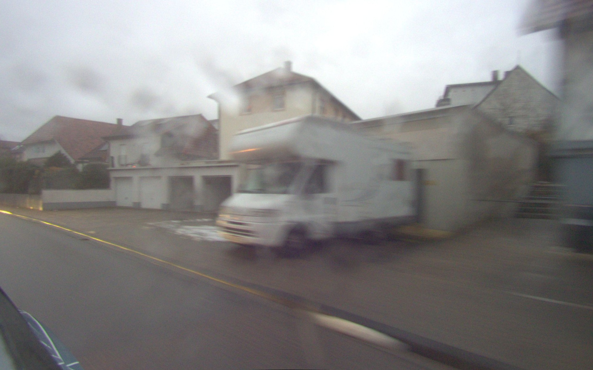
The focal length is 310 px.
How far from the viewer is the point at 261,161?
6.96 meters

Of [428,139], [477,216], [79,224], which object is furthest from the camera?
[79,224]

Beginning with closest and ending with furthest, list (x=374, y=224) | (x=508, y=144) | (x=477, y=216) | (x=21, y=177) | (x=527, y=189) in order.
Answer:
(x=374, y=224) → (x=477, y=216) → (x=508, y=144) → (x=527, y=189) → (x=21, y=177)

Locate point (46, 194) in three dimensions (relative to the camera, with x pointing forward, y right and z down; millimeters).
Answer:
(19783, -15778, 675)

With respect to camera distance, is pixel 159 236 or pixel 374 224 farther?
pixel 159 236

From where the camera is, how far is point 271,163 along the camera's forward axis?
734 cm

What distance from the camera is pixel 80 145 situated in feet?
128

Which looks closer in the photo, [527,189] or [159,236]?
[159,236]

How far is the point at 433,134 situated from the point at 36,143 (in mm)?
47475

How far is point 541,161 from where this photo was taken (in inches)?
543

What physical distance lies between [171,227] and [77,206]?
13.6m

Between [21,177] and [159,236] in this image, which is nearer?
[159,236]

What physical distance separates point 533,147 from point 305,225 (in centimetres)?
1270

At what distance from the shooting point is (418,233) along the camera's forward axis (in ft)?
33.7

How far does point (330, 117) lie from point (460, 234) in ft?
18.0

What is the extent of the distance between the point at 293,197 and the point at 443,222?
5.82m

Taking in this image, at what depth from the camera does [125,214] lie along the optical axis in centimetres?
1849

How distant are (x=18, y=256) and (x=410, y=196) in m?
10.2

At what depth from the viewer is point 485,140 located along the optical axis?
9.55m

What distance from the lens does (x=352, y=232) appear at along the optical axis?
7104 millimetres

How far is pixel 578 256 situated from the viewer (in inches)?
231

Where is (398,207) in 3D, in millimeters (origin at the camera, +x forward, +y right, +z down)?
(8740, 3020, 643)

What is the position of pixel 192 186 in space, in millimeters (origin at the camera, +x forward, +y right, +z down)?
(21331, -6902, 168)
